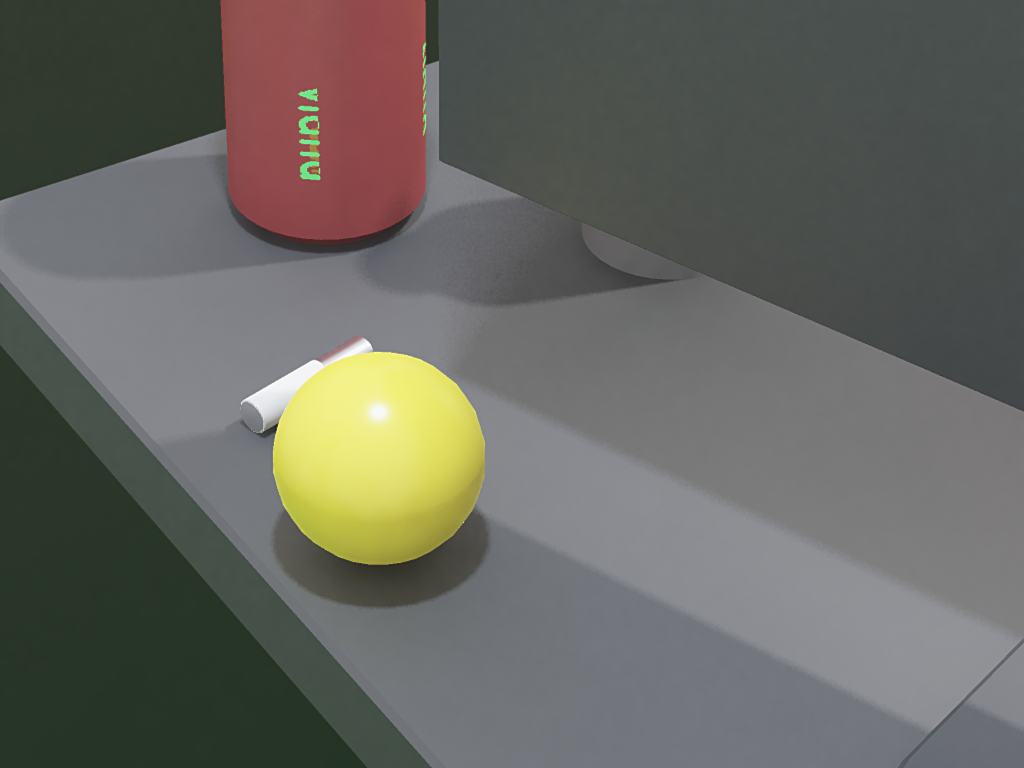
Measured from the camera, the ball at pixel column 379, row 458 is 919 mm away.
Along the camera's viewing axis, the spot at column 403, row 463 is 920 mm out.
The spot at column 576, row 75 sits 919 mm from the camera.
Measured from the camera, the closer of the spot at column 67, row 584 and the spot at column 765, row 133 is the spot at column 765, row 133.
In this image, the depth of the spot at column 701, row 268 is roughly 925 mm.
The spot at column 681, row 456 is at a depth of 996 mm.
